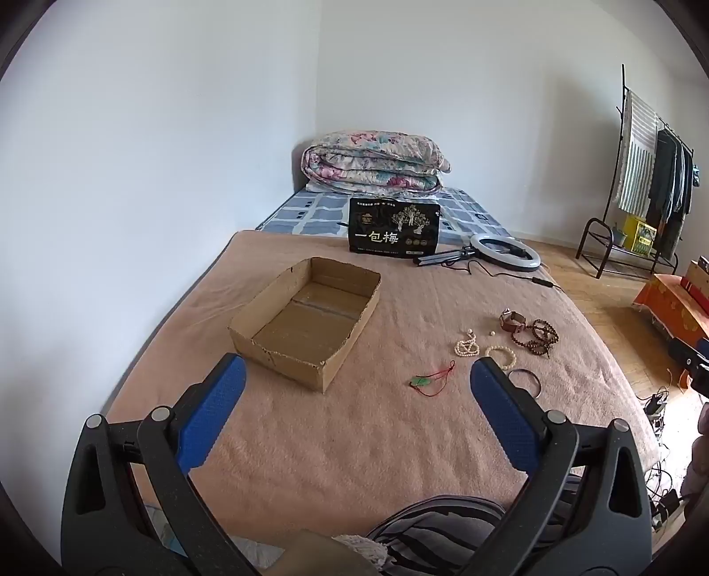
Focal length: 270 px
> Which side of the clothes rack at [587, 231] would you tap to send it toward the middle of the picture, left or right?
right
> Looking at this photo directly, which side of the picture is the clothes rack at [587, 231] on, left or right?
right
